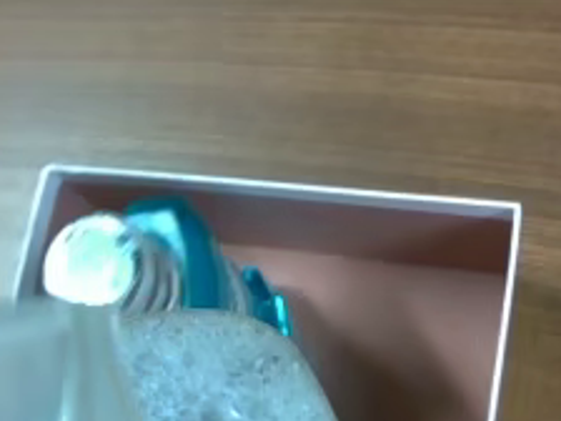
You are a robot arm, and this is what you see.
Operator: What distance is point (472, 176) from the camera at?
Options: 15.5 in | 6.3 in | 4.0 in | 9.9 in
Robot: 15.5 in
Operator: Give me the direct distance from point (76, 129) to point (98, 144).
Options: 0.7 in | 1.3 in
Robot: 0.7 in
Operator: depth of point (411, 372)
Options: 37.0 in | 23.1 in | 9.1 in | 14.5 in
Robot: 14.5 in
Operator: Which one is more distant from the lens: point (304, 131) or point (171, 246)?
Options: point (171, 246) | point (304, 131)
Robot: point (304, 131)
